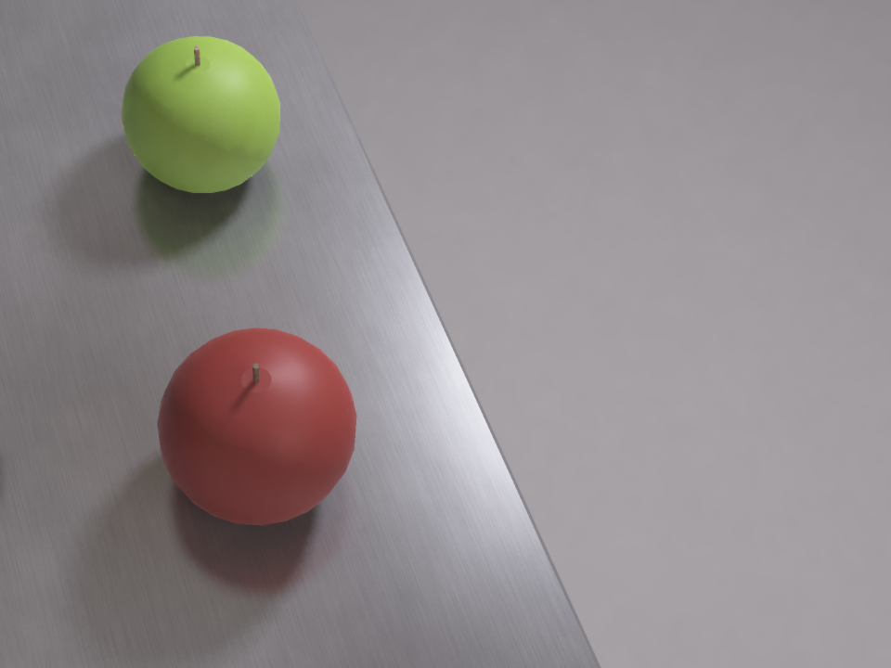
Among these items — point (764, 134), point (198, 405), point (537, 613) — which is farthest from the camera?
point (764, 134)

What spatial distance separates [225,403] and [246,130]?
154 mm

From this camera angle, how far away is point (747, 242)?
66.78 inches

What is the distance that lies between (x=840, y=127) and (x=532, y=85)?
41.7 centimetres

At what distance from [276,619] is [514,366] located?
3.401 ft

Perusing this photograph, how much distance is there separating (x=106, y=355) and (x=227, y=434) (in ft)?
0.383

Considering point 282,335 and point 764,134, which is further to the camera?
point 764,134

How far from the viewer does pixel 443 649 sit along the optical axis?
1.775ft

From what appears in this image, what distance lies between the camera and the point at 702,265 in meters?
1.670

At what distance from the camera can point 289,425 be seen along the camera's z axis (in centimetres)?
51.2

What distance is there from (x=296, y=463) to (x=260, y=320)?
12.0 cm

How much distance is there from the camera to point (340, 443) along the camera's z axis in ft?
1.730

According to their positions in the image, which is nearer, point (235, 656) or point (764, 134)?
point (235, 656)

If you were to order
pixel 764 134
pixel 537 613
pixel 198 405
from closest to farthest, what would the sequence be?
pixel 198 405 < pixel 537 613 < pixel 764 134

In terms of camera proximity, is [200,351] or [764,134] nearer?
[200,351]

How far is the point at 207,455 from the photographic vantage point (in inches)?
20.10

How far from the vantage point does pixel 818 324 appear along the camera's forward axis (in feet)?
5.377

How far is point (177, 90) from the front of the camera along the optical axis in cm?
60.0

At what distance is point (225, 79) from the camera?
1.985 ft

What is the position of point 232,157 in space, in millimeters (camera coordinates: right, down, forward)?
(-96, -80, 612)

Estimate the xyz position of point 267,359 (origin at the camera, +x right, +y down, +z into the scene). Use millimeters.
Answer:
(-68, 10, 522)

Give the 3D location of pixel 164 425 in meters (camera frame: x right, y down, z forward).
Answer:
(-0.108, 0.035, 0.525)

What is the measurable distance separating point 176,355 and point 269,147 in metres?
0.107
